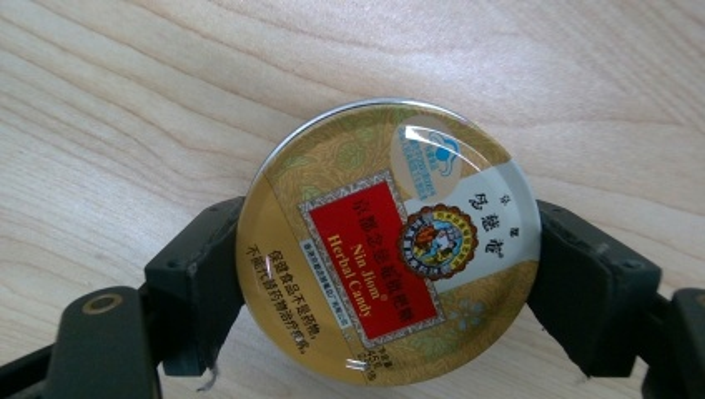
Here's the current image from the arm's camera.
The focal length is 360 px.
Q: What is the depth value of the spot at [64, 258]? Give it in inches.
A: 4.1 in from the camera.
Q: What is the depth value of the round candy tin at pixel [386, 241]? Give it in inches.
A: 2.7 in from the camera.
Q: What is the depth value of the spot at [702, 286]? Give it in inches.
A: 4.4 in from the camera.
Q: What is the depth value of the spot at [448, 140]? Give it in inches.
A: 2.6 in from the camera.
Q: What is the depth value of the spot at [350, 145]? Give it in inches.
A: 2.6 in from the camera.
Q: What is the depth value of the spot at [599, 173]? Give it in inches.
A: 4.0 in from the camera.
